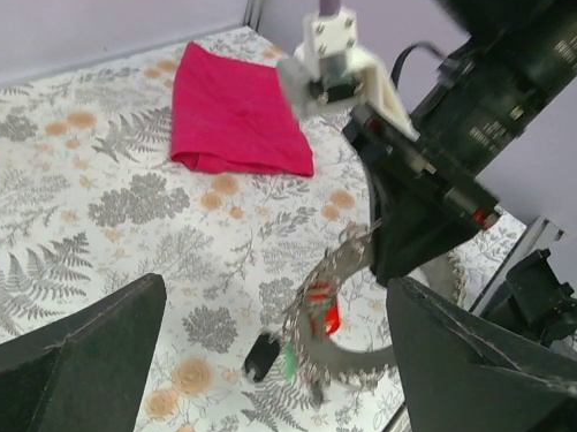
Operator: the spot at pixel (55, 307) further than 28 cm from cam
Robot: Yes
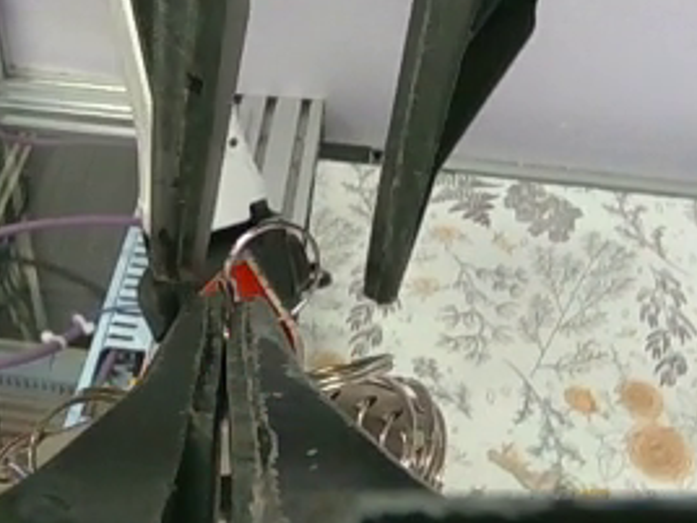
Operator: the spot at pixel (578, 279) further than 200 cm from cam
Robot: No
